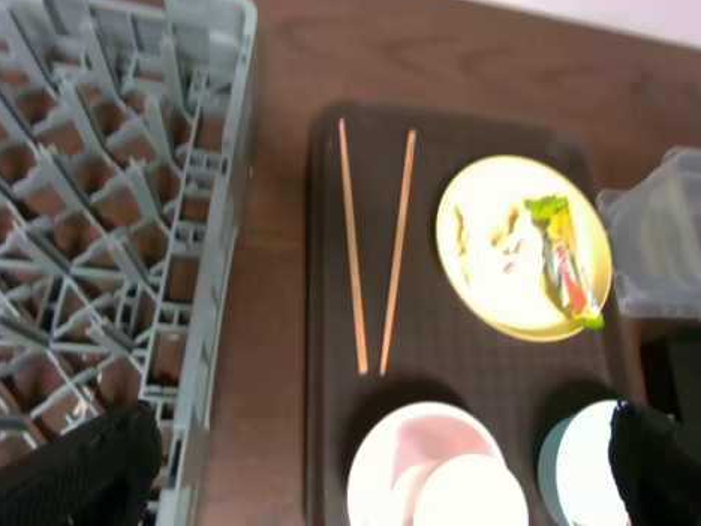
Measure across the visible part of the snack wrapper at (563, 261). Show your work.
Actual span ≈ 13.0 cm
Edge pixels: (545, 198), (583, 325)
Apparent span = √((583 - 545)² + (325 - 198)²) = 133 px
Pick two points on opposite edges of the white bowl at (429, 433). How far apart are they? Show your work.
Actual span ≈ 10.7 cm
Edge pixels: (348, 500), (476, 420)
Apparent span = √((476 - 348)² + (500 - 420)²) = 151 px
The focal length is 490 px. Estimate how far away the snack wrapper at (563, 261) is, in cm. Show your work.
Depth = focal length × actual span / apparent span = 490 × 13.0 / 133 = 47.9 cm
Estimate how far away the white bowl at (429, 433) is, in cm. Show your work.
Depth = focal length × actual span / apparent span = 490 × 10.7 / 151 = 34.7 cm
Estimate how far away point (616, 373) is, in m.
0.461
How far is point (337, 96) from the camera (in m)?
0.491
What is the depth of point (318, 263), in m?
0.421
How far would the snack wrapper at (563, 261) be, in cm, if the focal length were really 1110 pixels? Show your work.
Depth = focal length × actual span / apparent span = 1110 × 13.0 / 133 = 108.5 cm
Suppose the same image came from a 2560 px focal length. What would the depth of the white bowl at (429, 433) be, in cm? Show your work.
Depth = focal length × actual span / apparent span = 2560 × 10.7 / 151 = 181.4 cm
